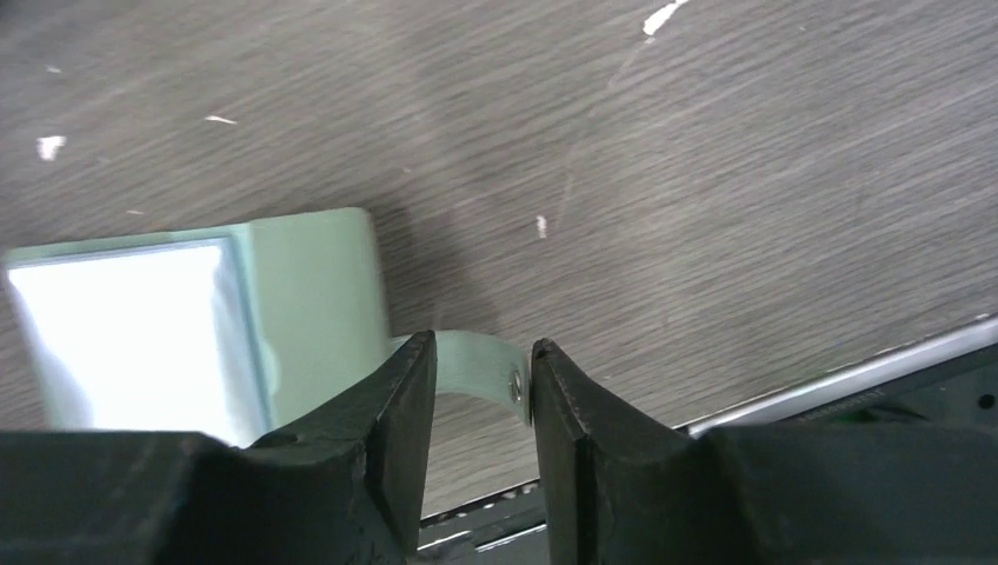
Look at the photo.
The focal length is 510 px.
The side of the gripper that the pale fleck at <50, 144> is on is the left.
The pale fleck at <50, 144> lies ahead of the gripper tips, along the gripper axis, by 7.9cm.
